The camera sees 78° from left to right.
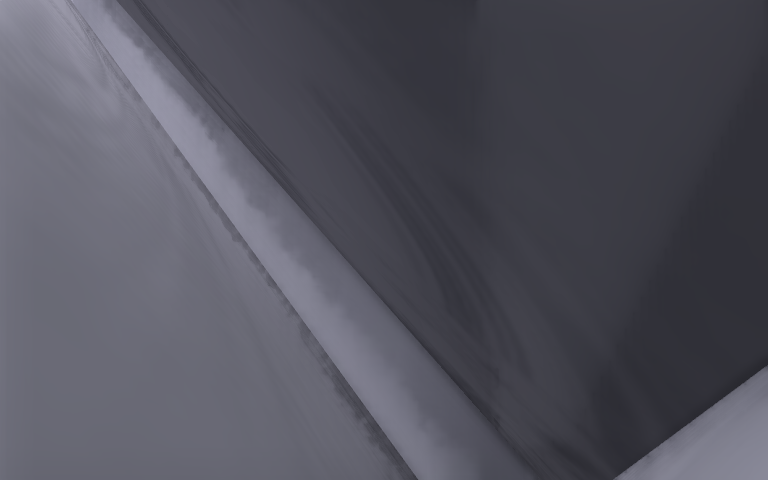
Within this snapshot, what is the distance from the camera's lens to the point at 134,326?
119 millimetres

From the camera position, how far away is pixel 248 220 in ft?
4.08

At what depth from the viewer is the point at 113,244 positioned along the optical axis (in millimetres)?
151

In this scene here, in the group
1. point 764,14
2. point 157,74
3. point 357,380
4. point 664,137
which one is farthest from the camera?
point 157,74

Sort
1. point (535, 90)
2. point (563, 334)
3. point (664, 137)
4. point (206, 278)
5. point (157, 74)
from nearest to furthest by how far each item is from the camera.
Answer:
point (664, 137)
point (535, 90)
point (206, 278)
point (563, 334)
point (157, 74)

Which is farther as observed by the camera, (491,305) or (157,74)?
(157,74)

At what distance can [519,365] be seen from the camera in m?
0.47

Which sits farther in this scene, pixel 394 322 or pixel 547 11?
pixel 394 322

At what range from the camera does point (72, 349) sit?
0.278 ft

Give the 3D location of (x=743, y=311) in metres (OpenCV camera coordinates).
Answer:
(0.132, 0.026, 0.175)

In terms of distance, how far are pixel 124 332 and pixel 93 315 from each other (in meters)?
0.01

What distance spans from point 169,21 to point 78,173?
3.395 feet

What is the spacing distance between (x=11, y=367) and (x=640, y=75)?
0.17m

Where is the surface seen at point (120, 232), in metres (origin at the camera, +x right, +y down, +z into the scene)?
(-0.093, -0.003, 0.169)

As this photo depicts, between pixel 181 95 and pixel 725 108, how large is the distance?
1743 mm

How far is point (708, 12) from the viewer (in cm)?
12.0

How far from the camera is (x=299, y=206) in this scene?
47.99 inches

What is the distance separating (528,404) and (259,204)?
925 millimetres

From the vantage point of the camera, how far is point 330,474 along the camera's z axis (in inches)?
8.19

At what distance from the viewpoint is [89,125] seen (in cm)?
26.7

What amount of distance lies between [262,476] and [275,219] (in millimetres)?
1130

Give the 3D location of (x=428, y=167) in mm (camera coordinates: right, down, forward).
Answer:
(32, -51, 338)
